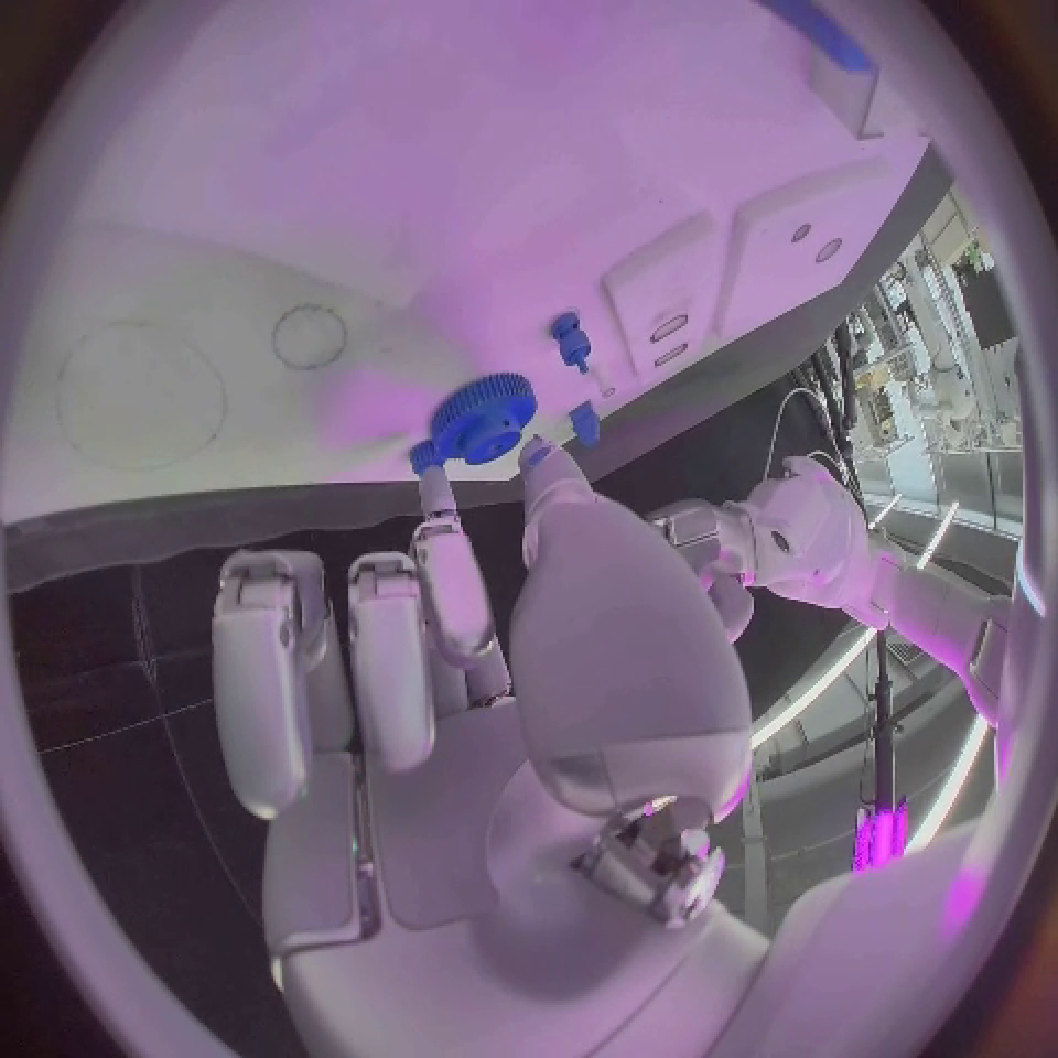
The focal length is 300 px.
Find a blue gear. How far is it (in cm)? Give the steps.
Location: (483, 419)
Edge pixels: (435, 445), (533, 396)
Apparent size = sqrt((533 - 435)^2 + (445 - 396)^2) = 110 px
Real size: about 5.6 cm
Depth = focal length * real size / apparent size = 300 * 5.6 / 110 = 15.3 cm
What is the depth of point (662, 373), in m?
0.208
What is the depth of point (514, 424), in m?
0.156
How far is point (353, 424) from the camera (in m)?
0.118
